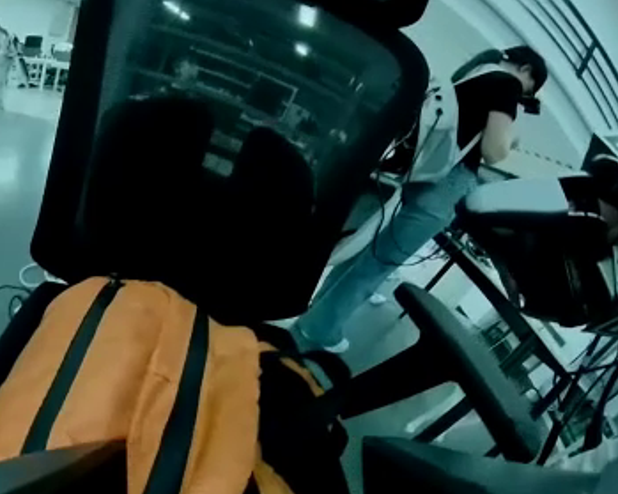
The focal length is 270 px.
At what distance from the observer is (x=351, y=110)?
41.3cm

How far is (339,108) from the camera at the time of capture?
404mm

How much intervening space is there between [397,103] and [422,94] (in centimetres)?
5.2

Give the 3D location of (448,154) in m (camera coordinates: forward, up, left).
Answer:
(0.884, 0.315, -0.466)

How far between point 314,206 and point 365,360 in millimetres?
1217

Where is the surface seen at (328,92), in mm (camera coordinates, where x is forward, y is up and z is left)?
(392, 228, -34)

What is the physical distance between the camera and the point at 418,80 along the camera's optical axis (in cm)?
43.5

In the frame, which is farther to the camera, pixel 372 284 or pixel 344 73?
pixel 372 284

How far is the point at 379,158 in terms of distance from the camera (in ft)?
1.478

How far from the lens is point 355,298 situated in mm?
1149

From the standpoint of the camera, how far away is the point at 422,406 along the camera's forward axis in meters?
1.279

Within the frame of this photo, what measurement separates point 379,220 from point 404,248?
192 mm

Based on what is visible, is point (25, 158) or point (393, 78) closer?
point (393, 78)

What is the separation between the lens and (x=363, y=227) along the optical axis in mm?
925

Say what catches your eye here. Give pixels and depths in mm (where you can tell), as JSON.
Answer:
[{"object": "chair", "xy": [220, 87], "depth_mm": 326}, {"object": "bag", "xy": [131, 424]}]

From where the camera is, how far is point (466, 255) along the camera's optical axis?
3.608 feet

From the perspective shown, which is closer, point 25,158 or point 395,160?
point 395,160

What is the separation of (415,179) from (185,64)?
78.7cm
